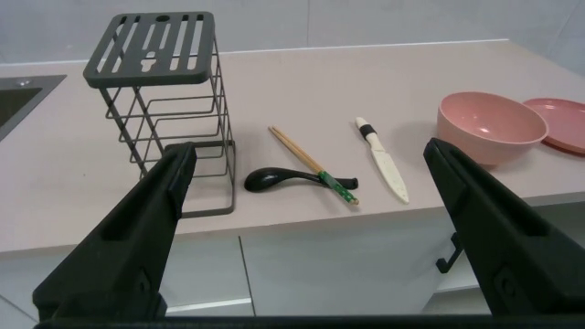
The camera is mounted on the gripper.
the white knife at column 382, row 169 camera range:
46 cm
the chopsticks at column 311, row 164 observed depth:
46 cm
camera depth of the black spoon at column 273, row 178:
43 cm
